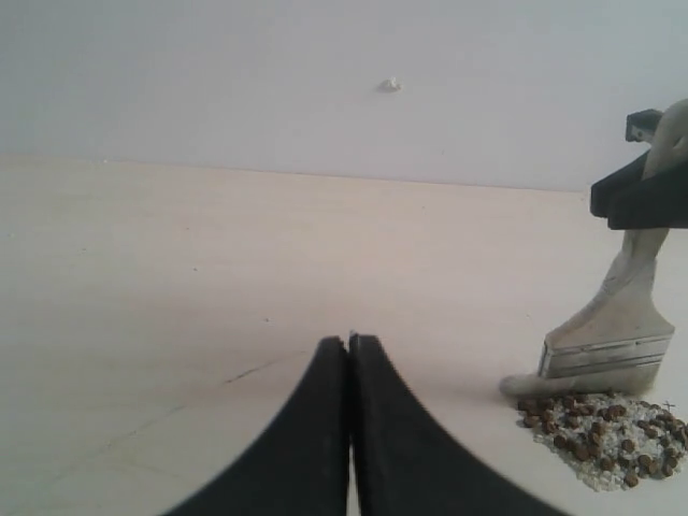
estimated depth of the spot at (497, 342) (cm) = 44.2
nearest pick (the spot at (415, 325), the spot at (345, 381)) = spot at (345, 381)
closer: the spot at (186, 142) or the spot at (676, 344) = spot at (676, 344)
deeper of the spot at (416, 391) and the spot at (445, 257) = spot at (445, 257)
distance the spot at (445, 257) to the spot at (186, 142) (cm) = 34.5
the spot at (415, 325) to the spot at (676, 344) straight line (cm) = 23.1
line length the spot at (497, 342) to the spot at (345, 381) (cm) = 37.5
